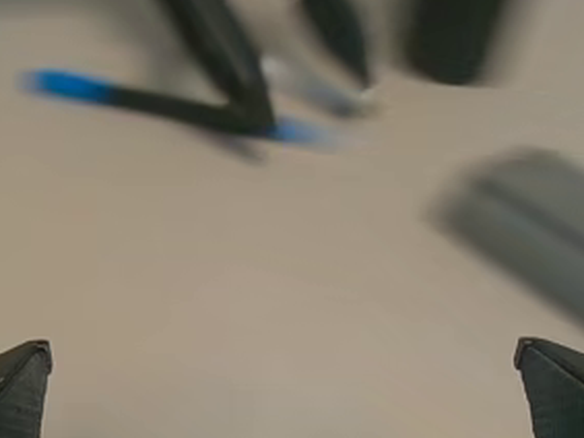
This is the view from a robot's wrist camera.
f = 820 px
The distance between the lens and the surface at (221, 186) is 13.9 inches.
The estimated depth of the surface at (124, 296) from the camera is 11.1 inches.
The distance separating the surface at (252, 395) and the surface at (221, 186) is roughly 4.8 inches.
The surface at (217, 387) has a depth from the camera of 10.0 inches.
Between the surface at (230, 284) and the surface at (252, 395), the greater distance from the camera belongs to the surface at (230, 284).
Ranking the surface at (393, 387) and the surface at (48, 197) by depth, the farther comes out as the surface at (48, 197).
